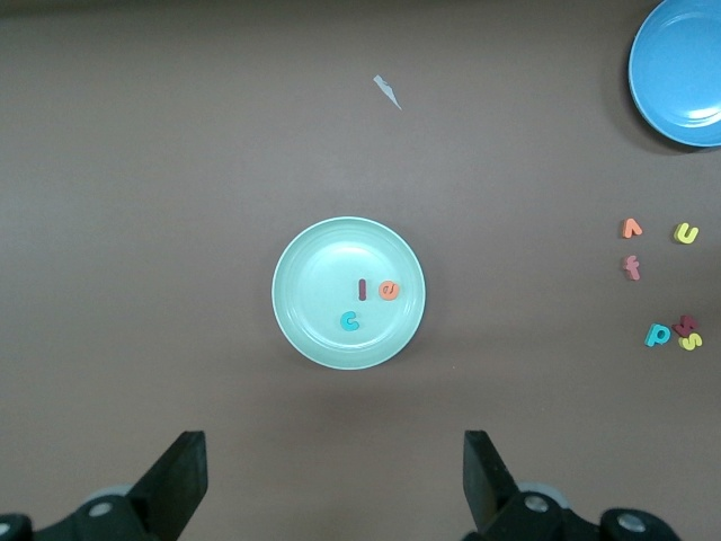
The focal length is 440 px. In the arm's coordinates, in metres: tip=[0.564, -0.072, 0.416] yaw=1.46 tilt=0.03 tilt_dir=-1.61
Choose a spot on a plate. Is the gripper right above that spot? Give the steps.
Plate: at (349, 286)
Where the gripper would land: (366, 294)
Offset right in the picture: about -0.021 m
Offset up in the picture: about 0.011 m
Picture right, in the arm's axes = (cos(yaw), sin(yaw)) = (cos(1.46), sin(1.46)) = (0.111, 0.994)
Picture up, in the arm's axes = (-sin(yaw), cos(yaw)) = (-0.994, 0.111)
Move = offset right * picture right + offset up * picture up = -0.021 * (0.111, 0.994) + 0.011 * (-0.994, 0.111) = (-0.013, -0.020) m
Target = tip + move = (0.564, -0.072) + (-0.013, -0.020) = (0.551, -0.092) m
Distance to move = sqrt((-0.013)^2 + (-0.020)^2) = 0.024 m
Lined up (within 0.02 m)? 0.024 >= 0.02, so no
